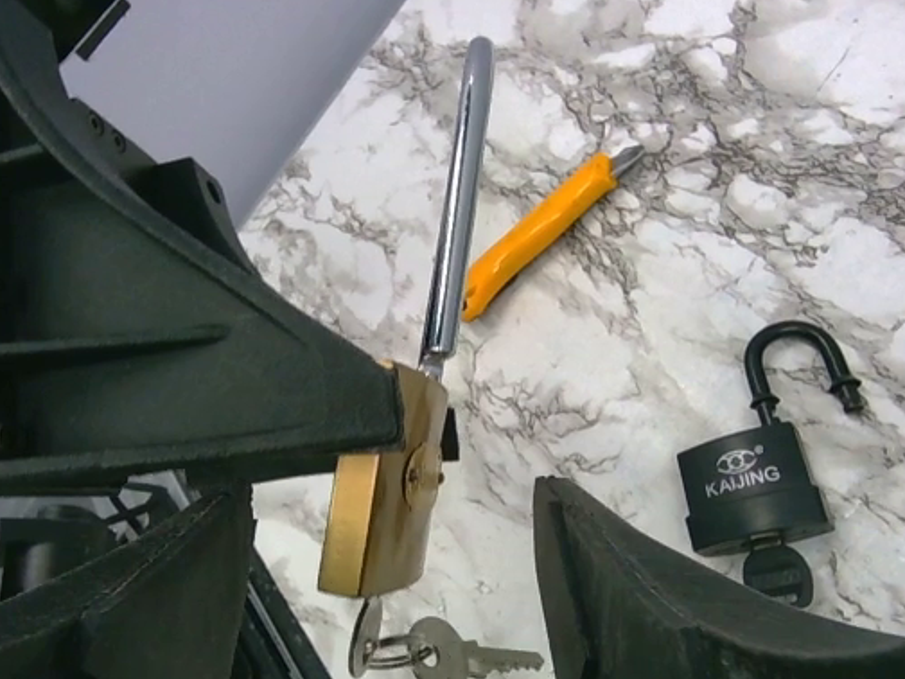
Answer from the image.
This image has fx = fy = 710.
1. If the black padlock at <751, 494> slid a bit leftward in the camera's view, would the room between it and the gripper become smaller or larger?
smaller
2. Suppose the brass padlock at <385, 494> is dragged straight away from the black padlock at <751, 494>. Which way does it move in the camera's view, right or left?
left
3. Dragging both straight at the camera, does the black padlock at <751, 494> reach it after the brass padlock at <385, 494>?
yes
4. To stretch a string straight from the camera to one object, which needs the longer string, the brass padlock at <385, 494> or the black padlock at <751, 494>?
the black padlock
